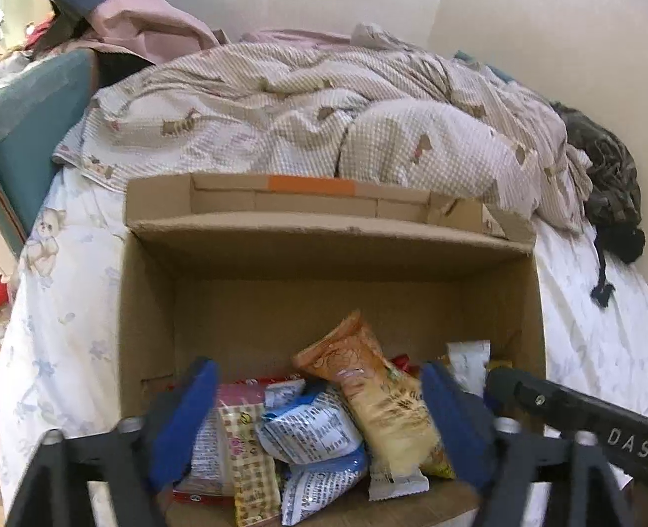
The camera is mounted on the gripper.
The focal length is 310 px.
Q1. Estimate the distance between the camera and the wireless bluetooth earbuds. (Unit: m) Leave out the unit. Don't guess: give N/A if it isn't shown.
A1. N/A

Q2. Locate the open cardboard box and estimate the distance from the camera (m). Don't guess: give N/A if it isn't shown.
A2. (152, 310), 0.171m

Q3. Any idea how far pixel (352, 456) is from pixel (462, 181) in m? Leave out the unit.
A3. 0.356

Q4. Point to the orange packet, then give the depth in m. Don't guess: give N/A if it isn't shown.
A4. (375, 399), 0.177m

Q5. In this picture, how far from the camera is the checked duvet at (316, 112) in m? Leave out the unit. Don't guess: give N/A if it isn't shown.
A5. 0.436

